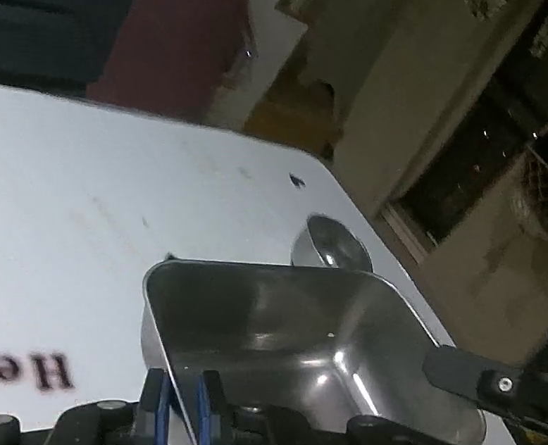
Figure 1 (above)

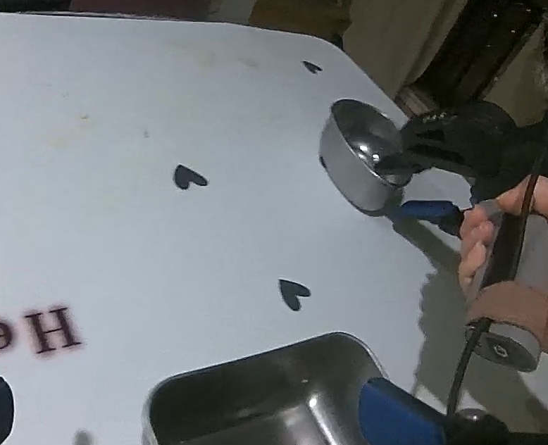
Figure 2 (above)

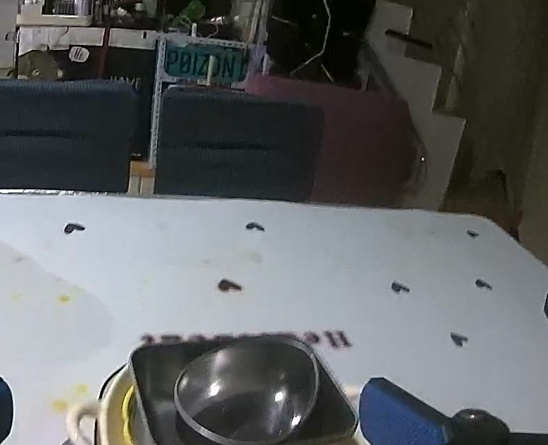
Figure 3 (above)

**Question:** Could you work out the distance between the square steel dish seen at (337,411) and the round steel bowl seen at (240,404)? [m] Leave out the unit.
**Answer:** 0.07

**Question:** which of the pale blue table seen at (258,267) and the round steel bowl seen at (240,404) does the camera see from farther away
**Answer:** pale blue table

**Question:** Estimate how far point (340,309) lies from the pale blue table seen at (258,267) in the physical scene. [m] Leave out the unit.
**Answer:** 0.12

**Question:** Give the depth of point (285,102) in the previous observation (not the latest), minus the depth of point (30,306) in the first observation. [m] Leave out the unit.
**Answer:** 0.20

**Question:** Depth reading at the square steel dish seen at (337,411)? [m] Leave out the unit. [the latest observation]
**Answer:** 0.33

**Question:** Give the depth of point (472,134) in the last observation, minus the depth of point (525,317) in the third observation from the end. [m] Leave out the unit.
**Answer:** 0.70

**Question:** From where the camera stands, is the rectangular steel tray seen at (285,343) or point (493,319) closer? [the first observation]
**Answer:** rectangular steel tray seen at (285,343)

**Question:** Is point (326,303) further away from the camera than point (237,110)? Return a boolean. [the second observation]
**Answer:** false

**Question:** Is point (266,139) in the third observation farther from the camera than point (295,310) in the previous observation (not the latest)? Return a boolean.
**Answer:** true

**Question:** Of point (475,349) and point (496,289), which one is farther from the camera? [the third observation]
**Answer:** point (496,289)

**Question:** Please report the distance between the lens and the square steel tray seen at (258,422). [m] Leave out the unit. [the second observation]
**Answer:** 0.26

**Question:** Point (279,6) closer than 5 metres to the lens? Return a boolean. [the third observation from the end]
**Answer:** true

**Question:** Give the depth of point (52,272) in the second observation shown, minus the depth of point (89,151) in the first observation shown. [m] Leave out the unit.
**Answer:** -0.22

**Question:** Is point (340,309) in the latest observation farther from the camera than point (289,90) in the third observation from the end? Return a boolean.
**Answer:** false

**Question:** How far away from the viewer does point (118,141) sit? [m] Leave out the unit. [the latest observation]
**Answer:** 1.06

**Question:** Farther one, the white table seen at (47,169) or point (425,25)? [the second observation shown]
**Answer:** point (425,25)

